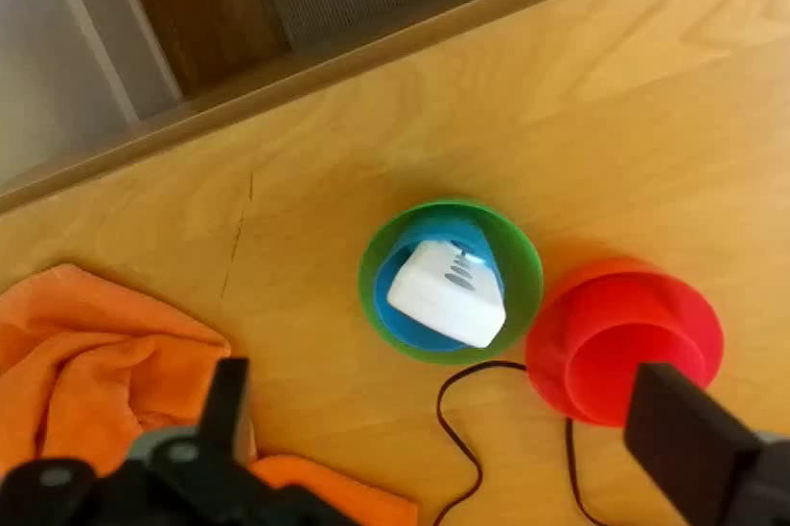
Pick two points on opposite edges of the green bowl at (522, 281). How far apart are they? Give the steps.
Physical size ~ 11.6 cm
Edge pixels: (358, 282), (543, 282)
Size in pixels = 543 - 358 = 185 px
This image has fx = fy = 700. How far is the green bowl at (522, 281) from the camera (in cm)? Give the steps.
Distance from the camera = focal length * physical size / size in pixels = 700 * 11.6 / 185 = 43.9 cm
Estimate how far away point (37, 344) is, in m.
0.60
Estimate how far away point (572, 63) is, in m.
0.42
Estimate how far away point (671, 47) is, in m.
0.41
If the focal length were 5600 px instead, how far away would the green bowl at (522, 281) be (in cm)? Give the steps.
Distance from the camera = focal length * physical size / size in pixels = 5600 * 11.6 / 185 = 351.1 cm
